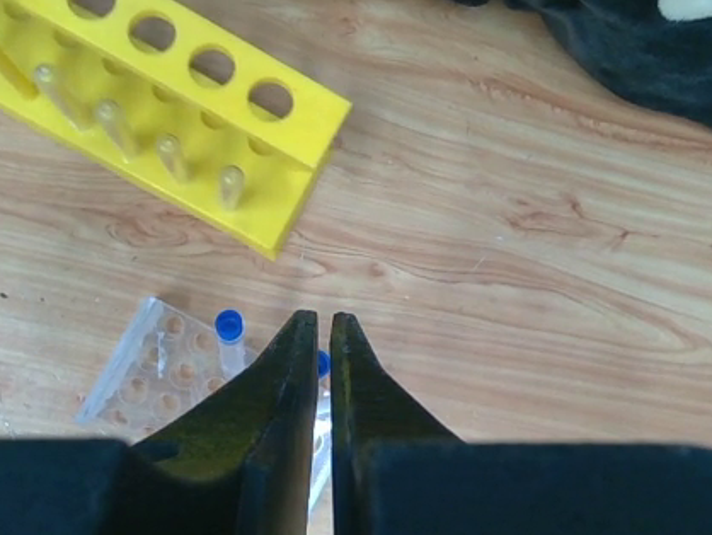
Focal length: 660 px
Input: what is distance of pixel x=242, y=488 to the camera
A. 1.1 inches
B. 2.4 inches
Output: B. 2.4 inches
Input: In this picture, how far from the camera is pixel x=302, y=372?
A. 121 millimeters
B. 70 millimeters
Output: A. 121 millimeters
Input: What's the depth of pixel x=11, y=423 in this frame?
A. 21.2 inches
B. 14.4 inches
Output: B. 14.4 inches
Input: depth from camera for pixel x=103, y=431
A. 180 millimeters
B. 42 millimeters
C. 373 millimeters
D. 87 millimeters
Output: C. 373 millimeters
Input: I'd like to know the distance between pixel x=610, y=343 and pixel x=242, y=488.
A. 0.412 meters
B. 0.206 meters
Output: A. 0.412 meters
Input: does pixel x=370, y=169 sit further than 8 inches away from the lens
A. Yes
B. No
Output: A. Yes
